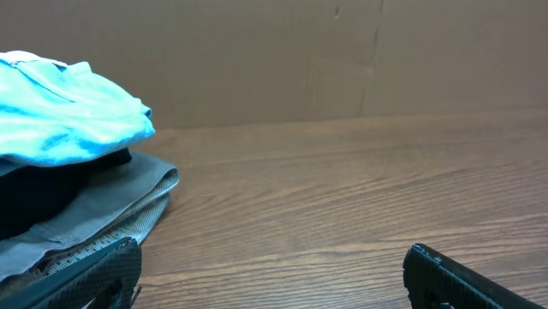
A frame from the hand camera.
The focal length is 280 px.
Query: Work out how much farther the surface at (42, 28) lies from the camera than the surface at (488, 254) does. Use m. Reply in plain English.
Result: I'd say 0.141 m.
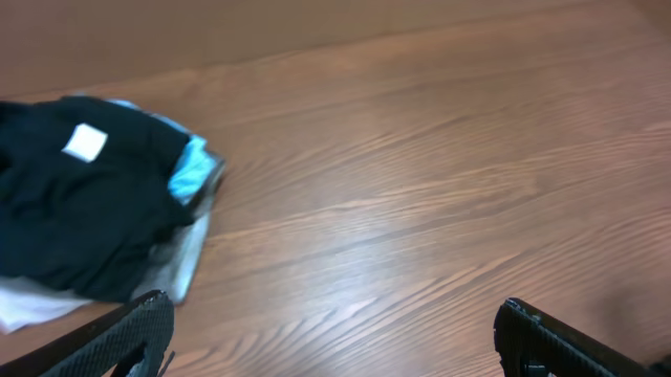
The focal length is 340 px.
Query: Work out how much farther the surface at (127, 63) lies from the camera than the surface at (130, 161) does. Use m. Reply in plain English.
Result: I'd say 0.260 m.
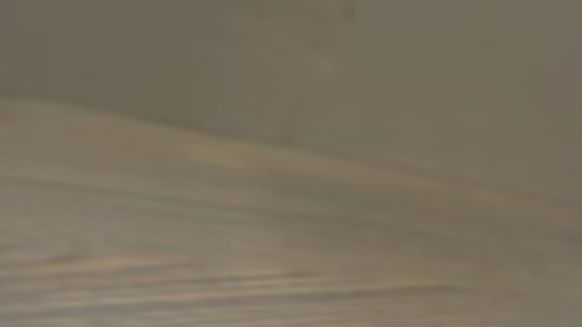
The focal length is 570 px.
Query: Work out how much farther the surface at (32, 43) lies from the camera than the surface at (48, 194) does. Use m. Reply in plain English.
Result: I'd say 0.110 m.
